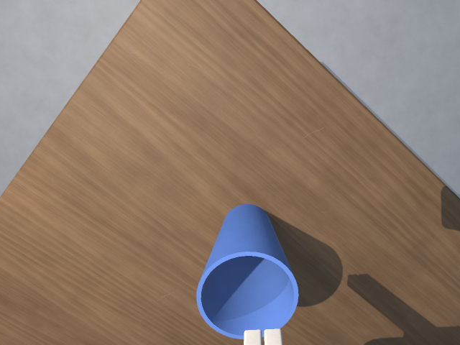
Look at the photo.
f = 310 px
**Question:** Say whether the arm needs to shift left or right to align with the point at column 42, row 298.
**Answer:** Left

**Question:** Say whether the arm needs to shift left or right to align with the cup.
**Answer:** Left

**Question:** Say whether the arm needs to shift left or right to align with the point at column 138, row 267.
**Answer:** Left

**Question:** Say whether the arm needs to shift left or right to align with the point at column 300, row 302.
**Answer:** Right

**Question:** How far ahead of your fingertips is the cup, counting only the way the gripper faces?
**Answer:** 12.3 centimetres

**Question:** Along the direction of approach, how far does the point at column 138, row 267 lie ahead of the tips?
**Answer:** 17.1 centimetres

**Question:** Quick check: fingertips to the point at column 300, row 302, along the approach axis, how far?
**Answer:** 17.6 centimetres

